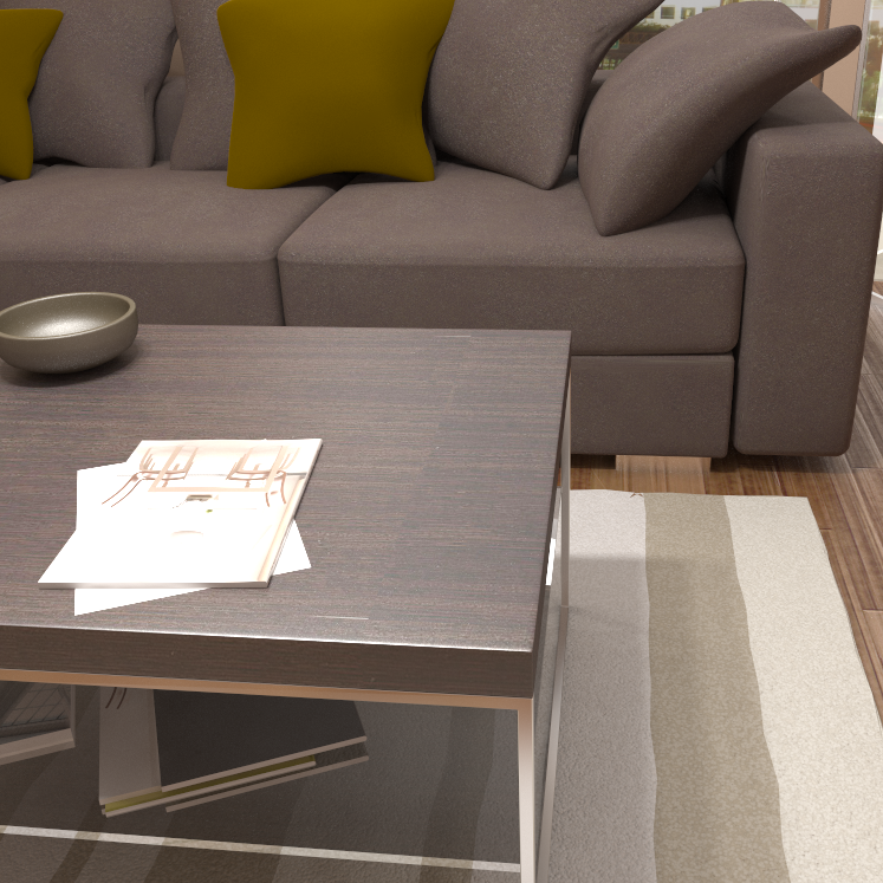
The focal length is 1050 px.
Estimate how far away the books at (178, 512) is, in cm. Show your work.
Endpoints: (41, 586), (319, 440)
Physical span ≈ 37.0 cm
Span in the image = √((319 - 41)² + (586 - 440)²) = 314 px
Distance from the camera = focal length · physical span / span in the image = 1050 · 37.0 / 314 = 123.7 cm
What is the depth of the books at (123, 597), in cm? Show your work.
Endpoints: (74, 595), (306, 548)
Physical span ≈ 27.7 cm
Span in the image = √((306 - 74)² + (595 - 548)²) = 237 px
Distance from the camera = focal length · physical span / span in the image = 1050 · 27.7 / 237 = 122.7 cm
